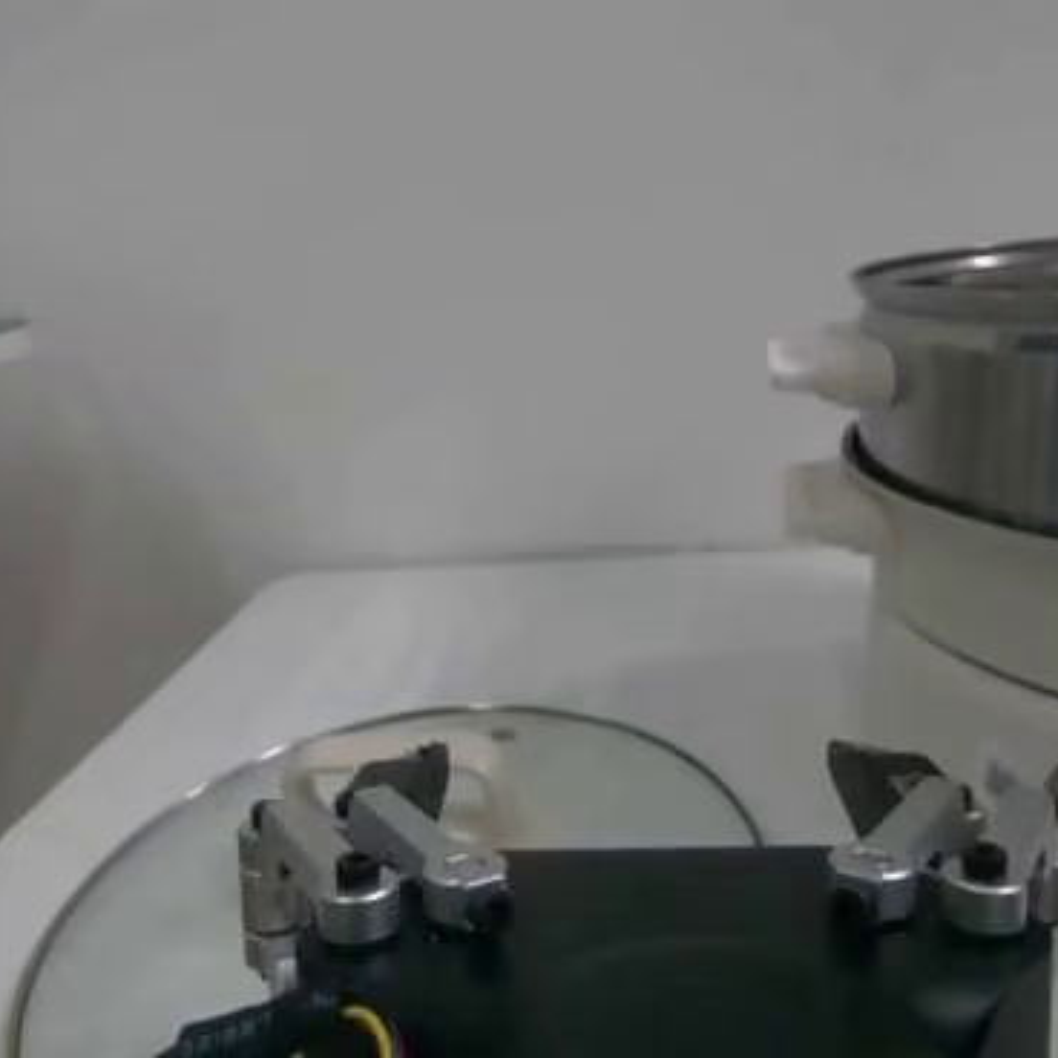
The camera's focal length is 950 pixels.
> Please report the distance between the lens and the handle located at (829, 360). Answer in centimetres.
35cm
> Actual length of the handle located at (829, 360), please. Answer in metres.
0.05m
